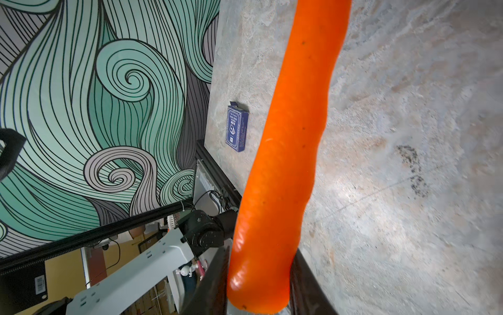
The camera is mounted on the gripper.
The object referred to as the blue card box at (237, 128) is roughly 10cm long.
